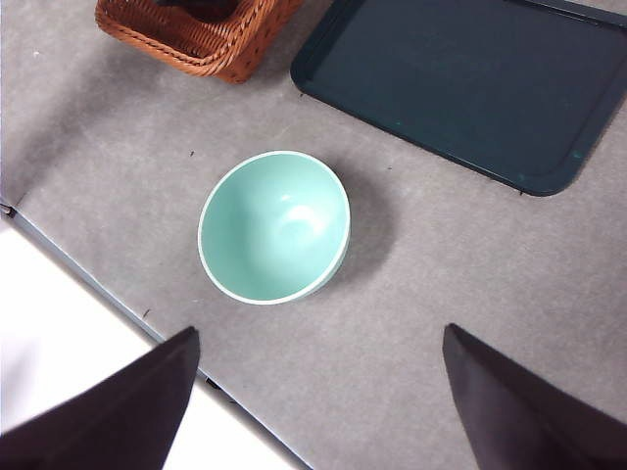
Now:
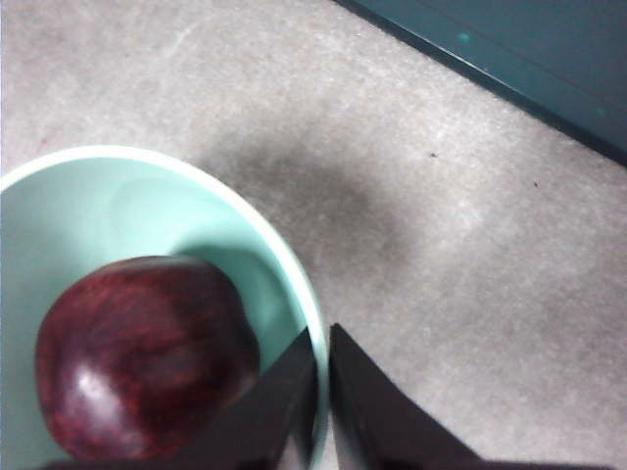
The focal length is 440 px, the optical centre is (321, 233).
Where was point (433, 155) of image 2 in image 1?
[389, 168]
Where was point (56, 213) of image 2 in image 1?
[246, 185]
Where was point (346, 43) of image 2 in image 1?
[353, 129]
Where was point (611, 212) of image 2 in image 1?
[459, 183]
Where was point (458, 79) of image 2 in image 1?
[399, 139]
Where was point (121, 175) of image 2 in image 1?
[273, 168]
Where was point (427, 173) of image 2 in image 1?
[388, 175]
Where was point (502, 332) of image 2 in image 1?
[420, 233]
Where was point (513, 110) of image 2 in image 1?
[420, 149]
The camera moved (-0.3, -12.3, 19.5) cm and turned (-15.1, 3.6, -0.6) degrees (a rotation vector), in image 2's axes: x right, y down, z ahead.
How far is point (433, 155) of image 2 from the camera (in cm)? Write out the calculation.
Match in image 1: (389, 168)
Lens distortion: small
Without the rotation = (389, 168) rotated by (15.1, -3.6, 0.6) degrees = (366, 43)
Shift in y = 43 - 155 = -112 px
Pixels from centre = 43 - 233 = -190 px
Depth = (focal length * move down - pixels from centre * move ahead) / shift = (440 * (-12.3) - (-190) * 19.5) / (-112) = (-5412 - (-3705)) / (-112) = -1707 / (-112) = 15.2 cm
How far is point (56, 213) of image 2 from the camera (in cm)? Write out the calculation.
Match in image 1: (246, 185)
Lens distortion: small
Without the rotation = (246, 185) rotated by (15.1, -3.6, 0.6) degrees = (212, 59)
Shift in x = 212 - 56 = 156 px
Pixels from centre = 212 - 321 = -109 px
Depth = (focal length * move right - pixels from centre * move ahead) / shift = (440 * (-0.3) - (-109) * 19.5) / 156 = (-132 - (-2125.5)) / 156 = 1993.5 / 156 = 12.8 cm
